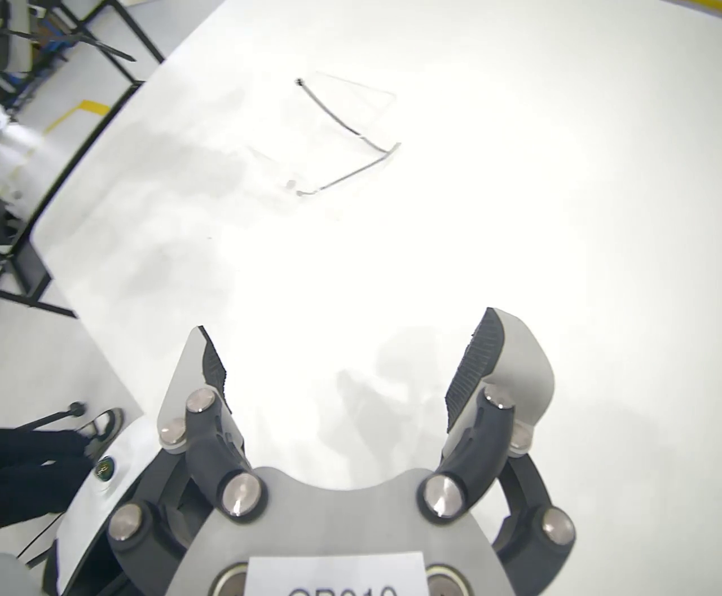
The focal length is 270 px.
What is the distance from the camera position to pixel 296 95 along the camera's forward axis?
0.300 metres

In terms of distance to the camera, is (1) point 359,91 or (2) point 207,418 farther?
(1) point 359,91

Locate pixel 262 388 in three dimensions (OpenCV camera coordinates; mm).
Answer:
(-61, 62, 199)

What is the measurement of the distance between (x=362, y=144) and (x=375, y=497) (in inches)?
10.44

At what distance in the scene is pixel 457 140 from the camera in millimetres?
218

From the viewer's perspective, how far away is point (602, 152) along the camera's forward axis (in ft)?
0.588

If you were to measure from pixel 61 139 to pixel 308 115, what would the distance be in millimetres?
2717

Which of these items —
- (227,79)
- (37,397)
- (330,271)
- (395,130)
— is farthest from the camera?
(37,397)

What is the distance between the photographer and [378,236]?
0.211 m

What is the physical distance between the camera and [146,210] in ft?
1.017

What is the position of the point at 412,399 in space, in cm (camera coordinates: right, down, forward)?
(3.9, 6.0, 16.8)

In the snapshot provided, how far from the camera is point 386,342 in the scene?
0.184m

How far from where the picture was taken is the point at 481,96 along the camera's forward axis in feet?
0.740

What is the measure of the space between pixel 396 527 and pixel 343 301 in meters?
0.156

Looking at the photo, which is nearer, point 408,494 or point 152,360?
point 408,494

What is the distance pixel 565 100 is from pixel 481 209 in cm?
12.6

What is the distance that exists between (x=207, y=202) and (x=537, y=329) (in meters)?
0.312

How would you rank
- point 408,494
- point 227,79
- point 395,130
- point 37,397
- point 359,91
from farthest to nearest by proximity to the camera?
1. point 37,397
2. point 227,79
3. point 359,91
4. point 395,130
5. point 408,494

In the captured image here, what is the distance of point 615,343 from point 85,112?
3055mm

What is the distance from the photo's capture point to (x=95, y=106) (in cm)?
183.9

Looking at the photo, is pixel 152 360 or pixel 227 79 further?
pixel 227 79

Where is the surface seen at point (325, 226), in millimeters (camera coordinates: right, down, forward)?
(-19, -62, 229)

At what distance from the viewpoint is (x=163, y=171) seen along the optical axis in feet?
1.067
